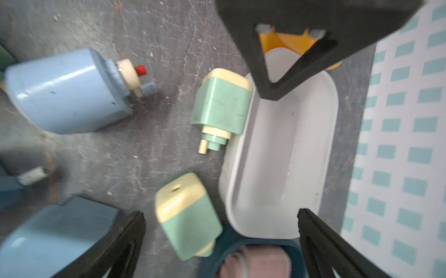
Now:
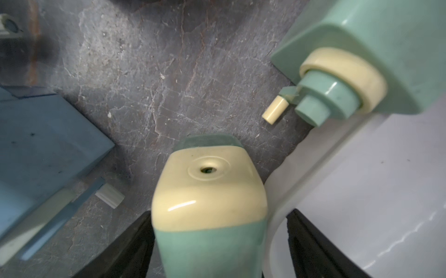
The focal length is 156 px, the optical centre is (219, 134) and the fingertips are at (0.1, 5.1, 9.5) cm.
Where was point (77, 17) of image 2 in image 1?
[77, 148]
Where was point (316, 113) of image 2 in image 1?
[214, 147]
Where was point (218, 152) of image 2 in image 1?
[179, 180]
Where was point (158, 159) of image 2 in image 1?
[148, 205]
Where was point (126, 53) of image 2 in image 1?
[110, 154]
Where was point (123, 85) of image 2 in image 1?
[113, 171]
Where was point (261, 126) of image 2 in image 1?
[201, 156]
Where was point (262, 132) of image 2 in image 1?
[203, 159]
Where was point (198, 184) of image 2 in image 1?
[174, 197]
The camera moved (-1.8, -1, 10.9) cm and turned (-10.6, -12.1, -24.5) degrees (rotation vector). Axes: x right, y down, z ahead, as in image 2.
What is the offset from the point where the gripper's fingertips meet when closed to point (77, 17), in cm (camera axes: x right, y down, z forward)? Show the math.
In image 1: (77, 148)
Lens distortion: small
Without the rotation = (77, 148) rotated by (10.6, 12.1, 24.5) degrees = (136, 73)
Shift in x = 136 - 77 = 59 px
Pixels from centre = 136 - 219 = -83 px
Depth = (focal length * move right - pixels from centre * move ahead) / shift = (156 * (-1.8) - (-83) * 10.9) / 59 = (-280.8 - (-904.7)) / 59 = 623.9 / 59 = 10.6 cm
Right of the camera: about -9.7 cm
Down from the camera: about -7.5 cm
Offset = (right, down, depth) - fingertips = (-9.7, -7.5, 10.6) - (0.1, 5.1, 9.5) = (-9.8, -12.6, 1.1) cm
Between the fingers? no
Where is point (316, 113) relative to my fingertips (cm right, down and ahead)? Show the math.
In image 1: (214, 147)
Lens distortion: small
Without the rotation = (214, 147) rotated by (10.6, 12.1, 24.5) degrees = (247, 123)
Shift in x = 247 - 316 = -69 px
Pixels from centre = 247 - 219 = 28 px
Depth = (focal length * move right - pixels from centre * move ahead) / shift = (156 * (-1.8) - 28 * 10.9) / (-69) = (-280.8 - 305.2) / (-69) = -586 / (-69) = 8.5 cm
Right of the camera = (x - centre x) * depth / focal length = (316 - 219) * 8.5 / 156 = 5.3 cm
Down from the camera = (y - centre y) * depth / focal length = (113 - 134) * 8.5 / 156 = -1.1 cm
Offset = (right, down, depth) - fingertips = (5.3, -1.1, 8.5) - (0.1, 5.1, 9.5) = (5.2, -6.2, -1.0) cm
Between the fingers? no
